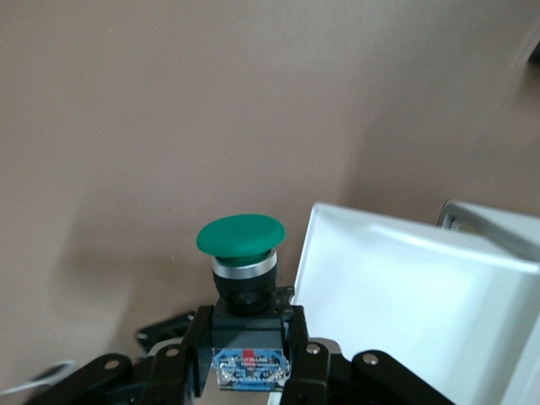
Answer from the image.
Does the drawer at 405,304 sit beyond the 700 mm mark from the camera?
nope
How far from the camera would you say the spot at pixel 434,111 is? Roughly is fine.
about 30 cm
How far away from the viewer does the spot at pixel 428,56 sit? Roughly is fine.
about 29 cm
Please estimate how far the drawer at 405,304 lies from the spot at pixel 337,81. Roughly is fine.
about 21 cm
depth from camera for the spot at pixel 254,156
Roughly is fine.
about 33 cm
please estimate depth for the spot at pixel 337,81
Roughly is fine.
about 30 cm
